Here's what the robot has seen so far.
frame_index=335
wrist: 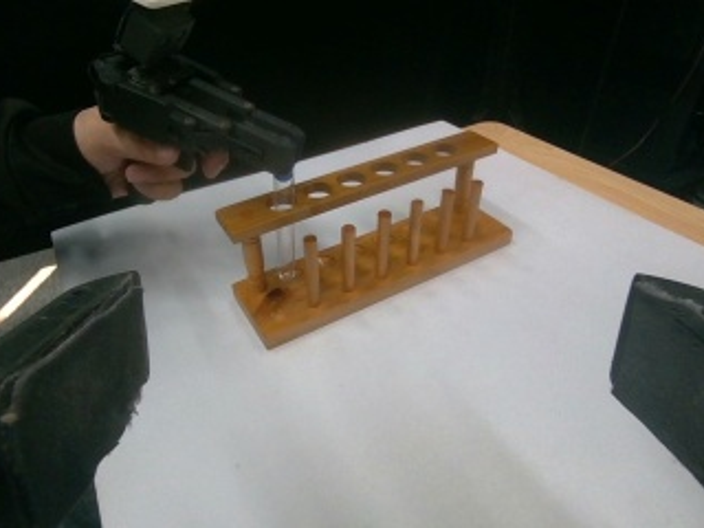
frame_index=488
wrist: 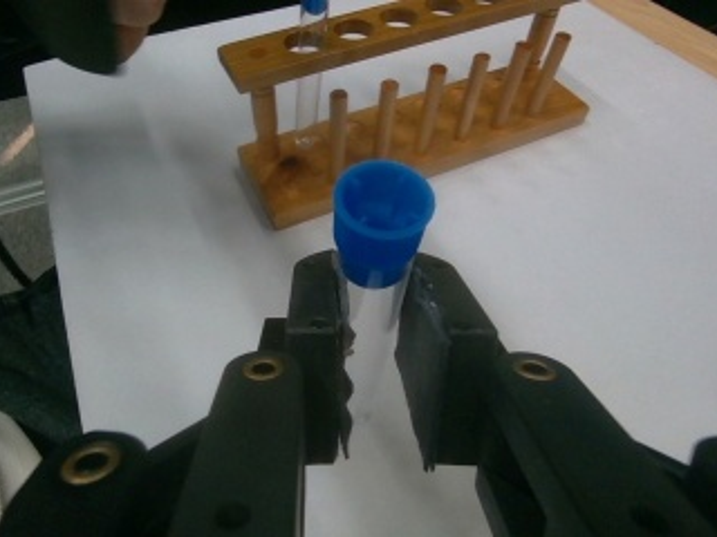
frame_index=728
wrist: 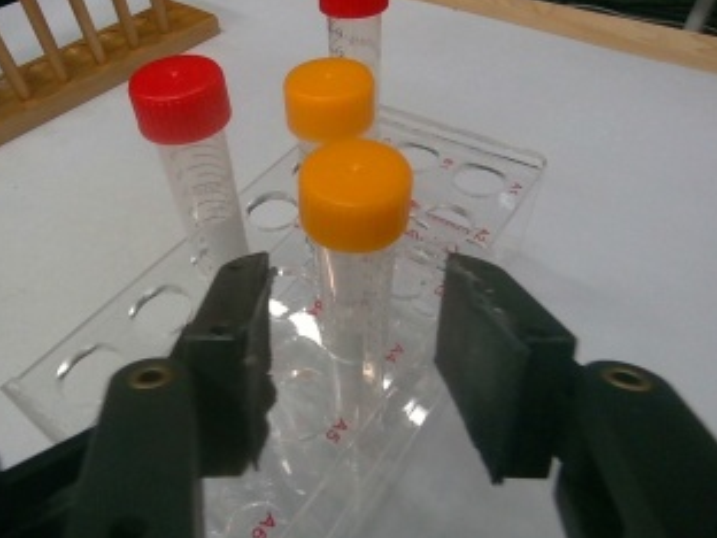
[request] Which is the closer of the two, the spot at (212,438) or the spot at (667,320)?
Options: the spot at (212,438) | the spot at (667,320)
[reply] the spot at (212,438)
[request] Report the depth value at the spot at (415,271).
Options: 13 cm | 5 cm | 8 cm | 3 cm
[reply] 13 cm
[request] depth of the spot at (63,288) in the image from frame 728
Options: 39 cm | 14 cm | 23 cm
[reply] 23 cm
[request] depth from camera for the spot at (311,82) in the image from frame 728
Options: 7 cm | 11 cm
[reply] 11 cm
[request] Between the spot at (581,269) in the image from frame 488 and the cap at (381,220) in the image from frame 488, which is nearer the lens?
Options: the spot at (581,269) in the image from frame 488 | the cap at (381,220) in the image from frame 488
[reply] the cap at (381,220) in the image from frame 488
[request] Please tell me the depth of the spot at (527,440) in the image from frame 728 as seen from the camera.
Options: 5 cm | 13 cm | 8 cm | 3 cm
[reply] 8 cm
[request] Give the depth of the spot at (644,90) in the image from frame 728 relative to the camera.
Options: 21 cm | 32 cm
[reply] 32 cm
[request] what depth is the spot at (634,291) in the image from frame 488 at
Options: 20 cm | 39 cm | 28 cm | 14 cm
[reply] 28 cm
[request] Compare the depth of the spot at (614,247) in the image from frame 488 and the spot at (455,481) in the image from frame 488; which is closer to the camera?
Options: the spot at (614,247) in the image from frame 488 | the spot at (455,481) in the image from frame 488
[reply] the spot at (455,481) in the image from frame 488
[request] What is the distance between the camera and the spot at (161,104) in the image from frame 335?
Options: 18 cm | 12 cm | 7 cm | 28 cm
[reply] 28 cm
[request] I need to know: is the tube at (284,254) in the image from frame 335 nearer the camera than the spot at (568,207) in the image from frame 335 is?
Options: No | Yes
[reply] Yes
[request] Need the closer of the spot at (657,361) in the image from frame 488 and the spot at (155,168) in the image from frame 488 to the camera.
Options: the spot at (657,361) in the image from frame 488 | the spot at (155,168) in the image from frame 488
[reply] the spot at (657,361) in the image from frame 488
